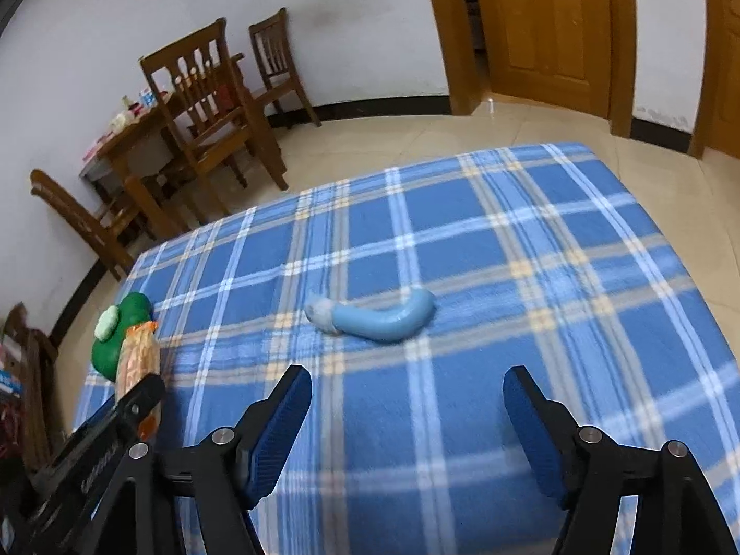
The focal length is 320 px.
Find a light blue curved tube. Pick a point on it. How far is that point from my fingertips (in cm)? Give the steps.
Where the fingertips would meet: at (413, 374), depth ≈ 12.9 cm
Light blue curved tube: at (373, 317), depth ≈ 16.8 cm
Ahead = object depth - fingertip depth = 16.8 - 12.9 = 3.9 cm
Right of the fingertips ≈ -2.0 cm
Down from the fingertips ≈ -2.0 cm
Straight-line distance = √(ahead² + right² + down²) = √(3.9² + (-2.0)² + (-2.0)²) = 4.8 cm
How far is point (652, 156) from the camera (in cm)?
111.8
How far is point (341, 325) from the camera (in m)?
0.173
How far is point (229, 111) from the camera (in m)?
1.095
